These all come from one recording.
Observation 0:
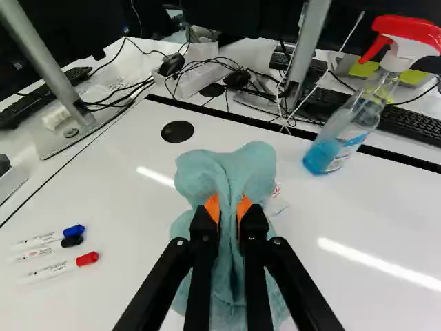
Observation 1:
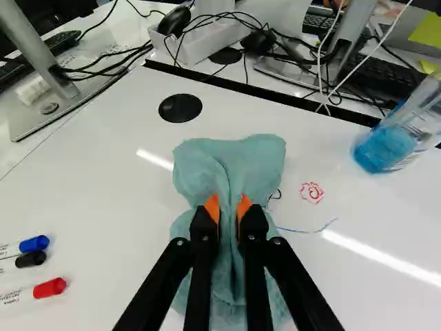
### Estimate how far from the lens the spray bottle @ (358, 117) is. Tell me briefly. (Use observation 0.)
0.265m or so.

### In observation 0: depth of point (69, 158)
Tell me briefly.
It's roughly 0.459m from the lens.

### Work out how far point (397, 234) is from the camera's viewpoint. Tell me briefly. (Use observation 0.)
0.296m, roughly.

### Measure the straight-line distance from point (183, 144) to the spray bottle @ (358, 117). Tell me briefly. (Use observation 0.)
My estimate is 0.365m.

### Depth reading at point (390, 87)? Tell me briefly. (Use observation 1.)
Looks like 0.329m.

